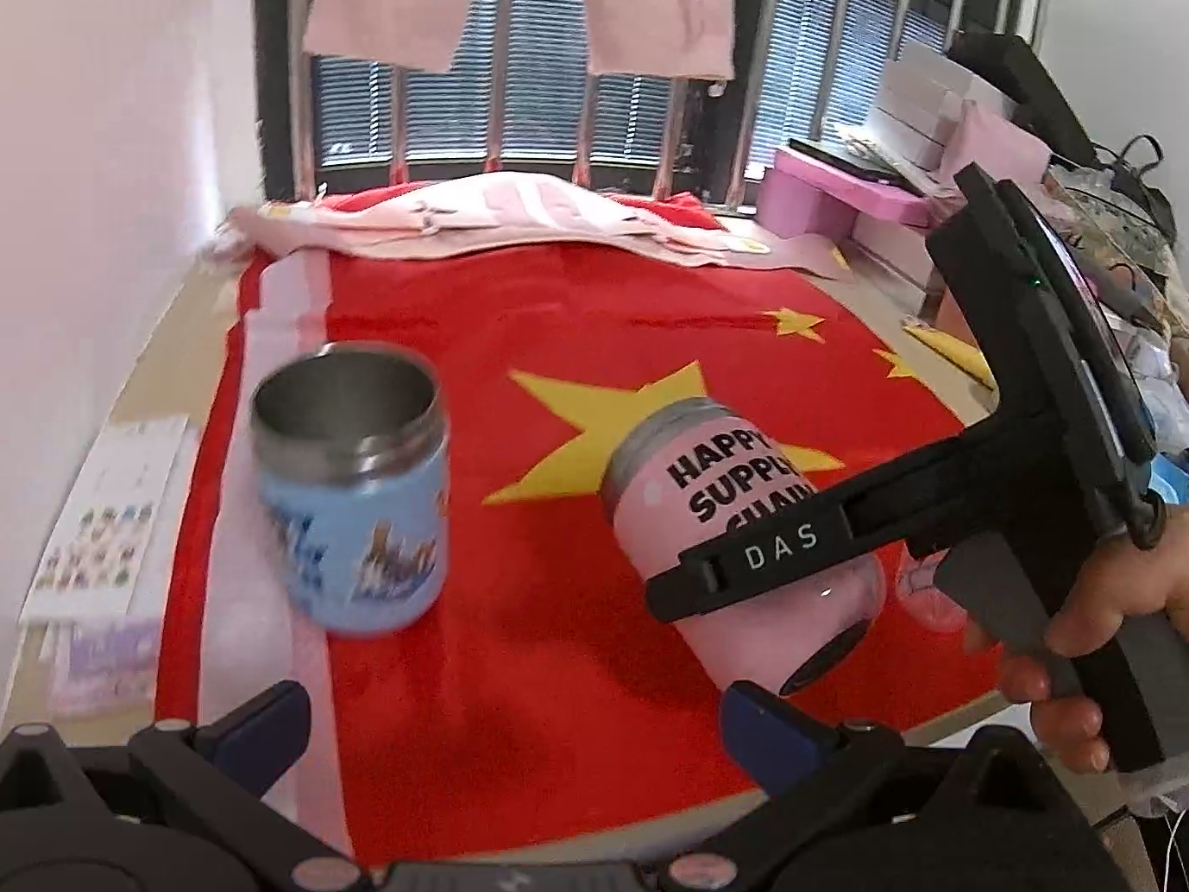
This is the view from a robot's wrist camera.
If you use the blue cup near (357, 496) as a reference, is the pink cup near (671, 487) on the left or the right in the photo? -> Right.
Measured from the camera's view, what's the offset of the red flag cloth near (521, 643) from the pink cup near (671, 487) in left/right, up/down and forward/back? Use cm. -> 5.7 centimeters to the left / 6.9 centimeters down / 6.5 centimeters forward.
Considering the gripper fingers open to 10 centimeters, is the blue cup near (357, 496) too wide to fit between them? (Y/N) -> N.
As seen in the frame, should the red flag cloth near (521, 643) be carried up or down to reach the blue cup near (357, 496)? -> Up.
